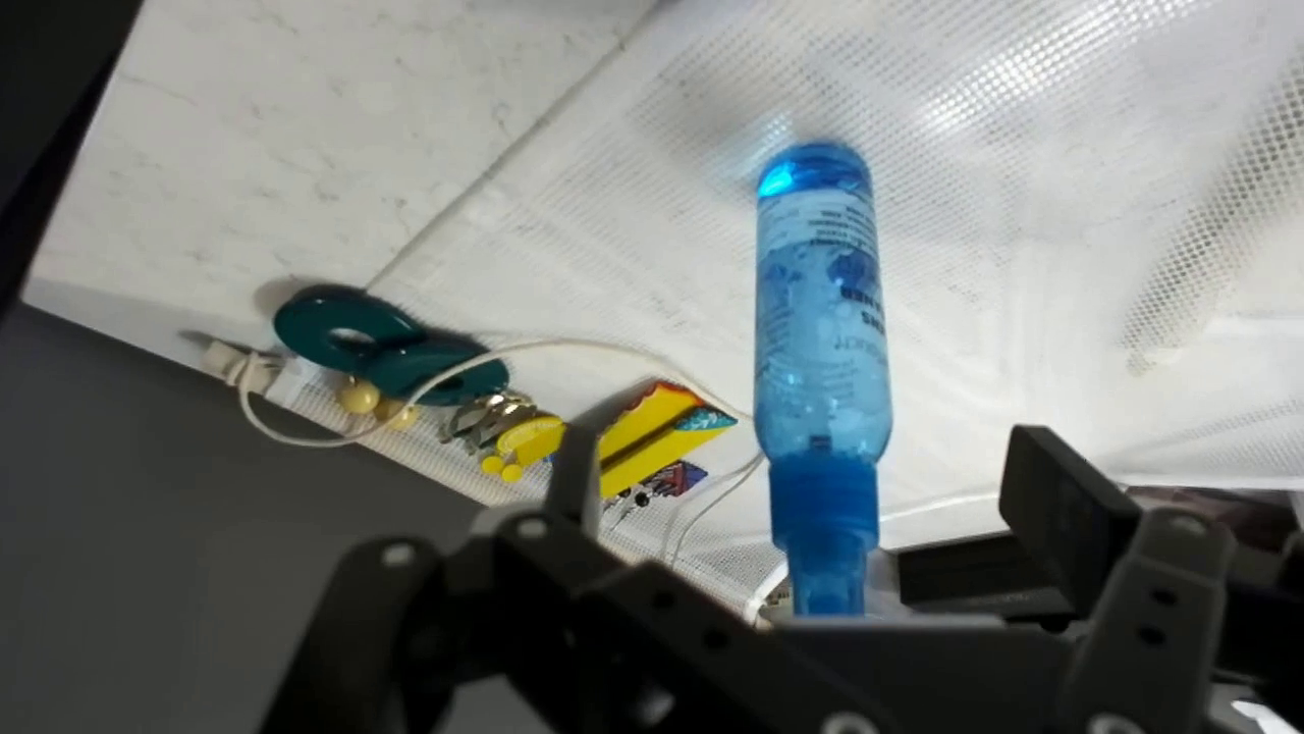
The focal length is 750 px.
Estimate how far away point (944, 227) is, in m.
0.22
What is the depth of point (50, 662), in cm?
30.0
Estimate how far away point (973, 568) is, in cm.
44.0
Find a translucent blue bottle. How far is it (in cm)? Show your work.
Location: (821, 339)
Edge pixels: (755, 378), (887, 378)
Span in the image = 887 - 755 = 132 px
Physical span ≈ 2.9 cm
Distance = focal length × physical span / span in the image = 750 × 2.9 / 132 = 16.5 cm
